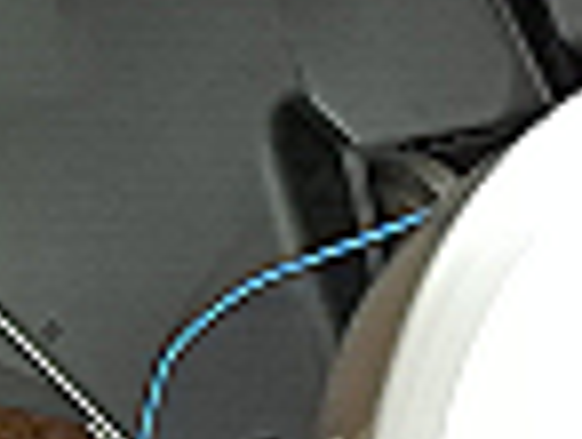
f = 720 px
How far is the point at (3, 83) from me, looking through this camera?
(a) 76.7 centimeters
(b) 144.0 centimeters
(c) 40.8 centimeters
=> c
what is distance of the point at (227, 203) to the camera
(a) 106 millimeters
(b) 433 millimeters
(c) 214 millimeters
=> b
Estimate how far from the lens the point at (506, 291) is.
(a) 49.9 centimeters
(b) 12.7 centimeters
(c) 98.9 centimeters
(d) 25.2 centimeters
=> b
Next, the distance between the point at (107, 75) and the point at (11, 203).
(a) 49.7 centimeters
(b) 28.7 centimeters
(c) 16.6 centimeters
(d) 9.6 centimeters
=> d
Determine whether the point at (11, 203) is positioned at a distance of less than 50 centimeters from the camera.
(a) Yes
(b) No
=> a
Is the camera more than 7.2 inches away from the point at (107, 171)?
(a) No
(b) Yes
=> b
